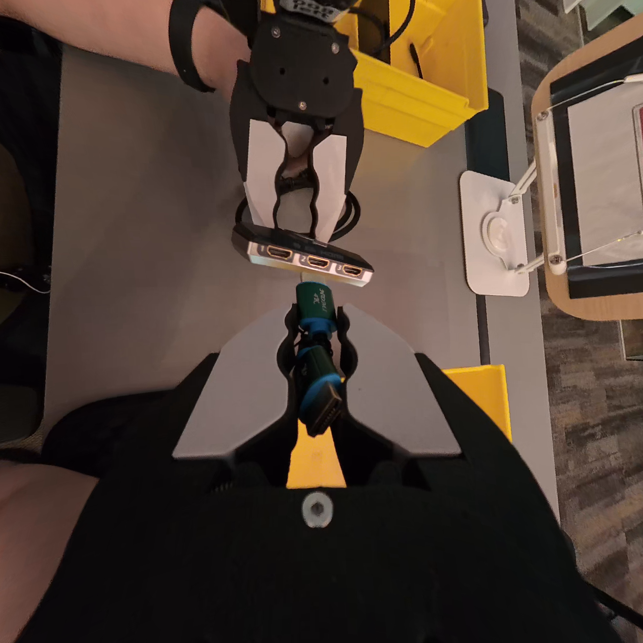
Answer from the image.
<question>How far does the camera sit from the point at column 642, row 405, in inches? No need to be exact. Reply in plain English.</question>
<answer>From the lens, the point at column 642, row 405 is about 81 in away.</answer>
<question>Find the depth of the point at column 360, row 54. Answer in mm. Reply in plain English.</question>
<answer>The z-distance from the camera to the point at column 360, row 54 is 294 mm.</answer>
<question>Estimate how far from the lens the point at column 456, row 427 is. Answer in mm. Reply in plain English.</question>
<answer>Along the camera's viewing axis, the point at column 456, row 427 is 70 mm out.</answer>
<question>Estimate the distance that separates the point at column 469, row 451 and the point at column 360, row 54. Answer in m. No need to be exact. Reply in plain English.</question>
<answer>The vector from the point at column 469, row 451 to the point at column 360, row 54 has a length of 0.40 m.</answer>
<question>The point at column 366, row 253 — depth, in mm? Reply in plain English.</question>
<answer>Looking through the camera, the point at column 366, row 253 is about 398 mm away.</answer>
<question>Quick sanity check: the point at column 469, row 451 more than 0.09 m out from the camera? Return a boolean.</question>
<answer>false</answer>
